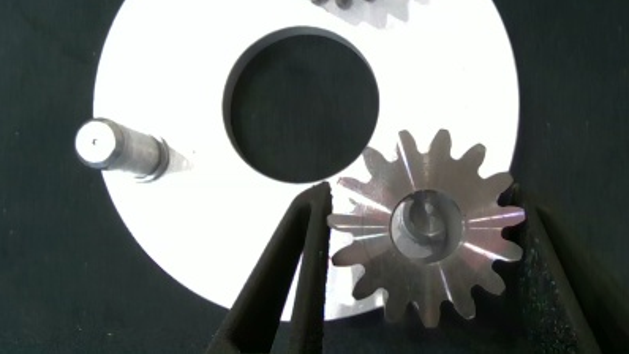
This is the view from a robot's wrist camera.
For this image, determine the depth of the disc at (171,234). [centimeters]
16.9 cm
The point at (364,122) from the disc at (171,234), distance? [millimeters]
72 mm
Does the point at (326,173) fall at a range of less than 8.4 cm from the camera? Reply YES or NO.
NO
